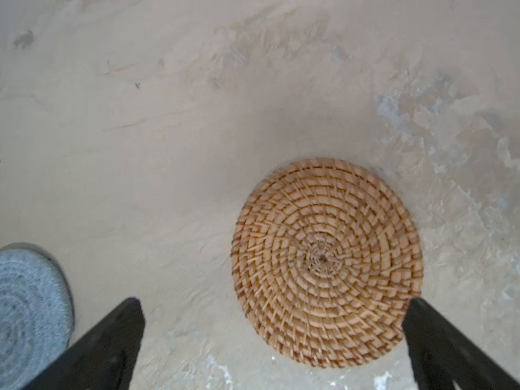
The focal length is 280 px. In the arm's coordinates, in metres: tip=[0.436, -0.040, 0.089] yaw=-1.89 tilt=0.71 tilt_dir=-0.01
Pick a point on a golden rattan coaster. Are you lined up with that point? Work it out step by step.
Golden rattan coaster: at (327, 258)
Spot straight below the gripper: (301, 278)
Error right in the picture ≈ 0.016 m
Error up in the picture ≈ 0.010 m
Picture right, in the arm's axes = (cos(yaw), sin(yaw)) = (cos(-1.89), sin(-1.89)) = (-0.314, -0.949)
Picture up, in the arm's axes = (-sin(yaw), cos(yaw)) = (0.949, -0.314)
Move = error right × picture right + error up × picture up = 0.016 × (-0.314, -0.949) + 0.010 × (0.949, -0.314) = (0.004, -0.018) m
New position = tip + move = (0.436, -0.040) + (0.004, -0.018) = (0.440, -0.058) m
Distance to move = √(0.004² + (-0.018)²) = 0.018 m
Lined up (within 0.02 m)? 0.018 < 0.02, so yes
